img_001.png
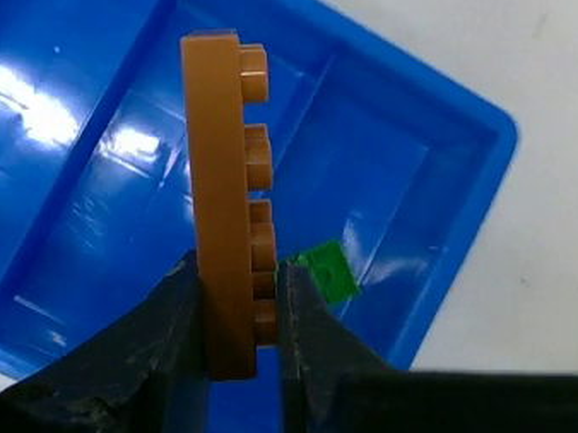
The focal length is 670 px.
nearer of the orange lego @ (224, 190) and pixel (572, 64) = the orange lego @ (224, 190)
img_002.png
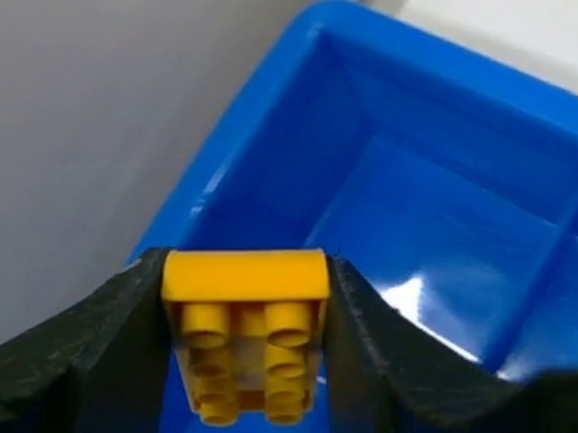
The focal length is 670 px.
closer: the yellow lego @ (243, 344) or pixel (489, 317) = the yellow lego @ (243, 344)
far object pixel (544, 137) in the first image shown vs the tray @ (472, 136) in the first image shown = pixel (544, 137) in the first image shown
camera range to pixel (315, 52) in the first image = 13 inches
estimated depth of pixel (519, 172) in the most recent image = 8 inches
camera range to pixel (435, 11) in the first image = 15 inches
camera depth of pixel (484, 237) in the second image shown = 9 inches
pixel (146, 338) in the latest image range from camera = 5 inches
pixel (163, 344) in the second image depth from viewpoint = 5 inches
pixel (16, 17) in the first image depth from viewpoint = 13 inches
